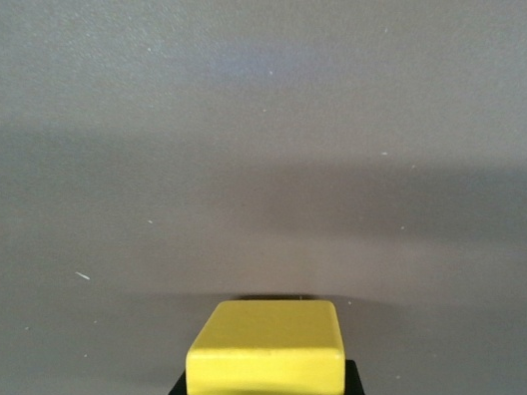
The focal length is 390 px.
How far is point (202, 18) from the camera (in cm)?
14.3
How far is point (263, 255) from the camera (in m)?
0.172
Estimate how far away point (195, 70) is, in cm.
14.9
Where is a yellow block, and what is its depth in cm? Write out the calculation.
Pixel: (265, 359)
Edge pixels: (188, 389), (343, 389)
Span in the image = 343 − 188 = 155 px
Actual span ≈ 5.2 cm
Depth = focal length × actual span ÷ span in the image = 390 × 5.2 ÷ 155 = 13.1 cm
